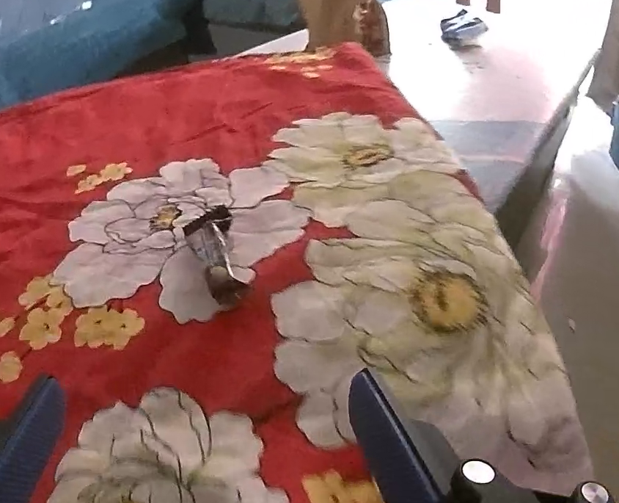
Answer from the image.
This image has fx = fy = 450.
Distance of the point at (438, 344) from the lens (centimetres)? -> 20.9 cm
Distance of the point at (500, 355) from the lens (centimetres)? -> 20.4 cm
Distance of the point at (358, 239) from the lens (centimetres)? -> 26.8 cm
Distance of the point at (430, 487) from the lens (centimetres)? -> 7.6 cm
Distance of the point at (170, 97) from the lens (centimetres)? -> 45.8 cm
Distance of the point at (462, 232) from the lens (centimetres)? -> 26.3 cm
